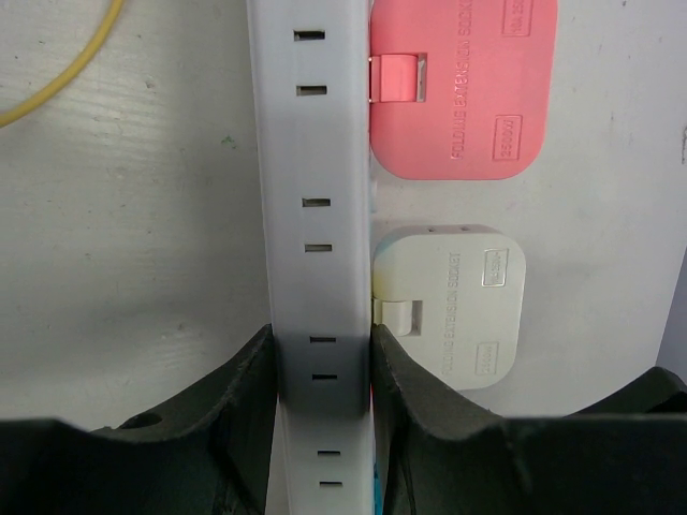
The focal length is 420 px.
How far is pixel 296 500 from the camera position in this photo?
14.2 centimetres

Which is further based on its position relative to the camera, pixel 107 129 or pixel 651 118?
pixel 651 118

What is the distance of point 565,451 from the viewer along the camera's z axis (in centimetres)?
3.2

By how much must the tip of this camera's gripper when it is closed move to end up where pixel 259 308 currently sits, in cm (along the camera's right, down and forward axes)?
(-3.3, -0.3, 4.0)

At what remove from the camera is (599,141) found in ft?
1.082

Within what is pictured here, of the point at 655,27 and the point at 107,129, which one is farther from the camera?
the point at 655,27

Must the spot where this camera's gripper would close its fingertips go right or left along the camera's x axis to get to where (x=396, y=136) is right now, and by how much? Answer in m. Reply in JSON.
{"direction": "right", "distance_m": 0.023}

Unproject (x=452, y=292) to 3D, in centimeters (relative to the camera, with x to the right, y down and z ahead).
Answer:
(3.7, 1.1, 15.4)

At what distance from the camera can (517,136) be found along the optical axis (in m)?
0.135

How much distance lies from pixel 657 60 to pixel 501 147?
339mm

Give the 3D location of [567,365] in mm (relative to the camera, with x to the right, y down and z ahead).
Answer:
(201, 97, 385)

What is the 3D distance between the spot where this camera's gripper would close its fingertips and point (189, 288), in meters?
0.062

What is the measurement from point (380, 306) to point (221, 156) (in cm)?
8.5

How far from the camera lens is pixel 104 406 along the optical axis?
0.523ft

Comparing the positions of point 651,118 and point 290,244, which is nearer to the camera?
point 290,244

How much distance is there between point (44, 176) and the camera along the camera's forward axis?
13.4 cm

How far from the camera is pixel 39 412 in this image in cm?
14.7

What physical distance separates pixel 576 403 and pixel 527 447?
0.460 metres

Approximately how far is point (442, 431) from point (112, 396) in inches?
5.79

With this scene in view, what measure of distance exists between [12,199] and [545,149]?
296 mm

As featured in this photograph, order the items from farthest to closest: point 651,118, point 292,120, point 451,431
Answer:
1. point 651,118
2. point 292,120
3. point 451,431

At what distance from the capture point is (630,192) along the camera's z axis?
0.384 metres

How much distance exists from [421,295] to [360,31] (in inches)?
3.48

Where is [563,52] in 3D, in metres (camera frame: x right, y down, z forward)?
(0.142, -0.140, 0.277)

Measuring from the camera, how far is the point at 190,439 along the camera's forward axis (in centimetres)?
6.1

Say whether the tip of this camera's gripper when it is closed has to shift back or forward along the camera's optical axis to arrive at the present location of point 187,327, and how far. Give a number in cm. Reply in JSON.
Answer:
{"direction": "forward", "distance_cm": 2.3}

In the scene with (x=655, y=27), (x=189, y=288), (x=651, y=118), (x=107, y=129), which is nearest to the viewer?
(x=107, y=129)
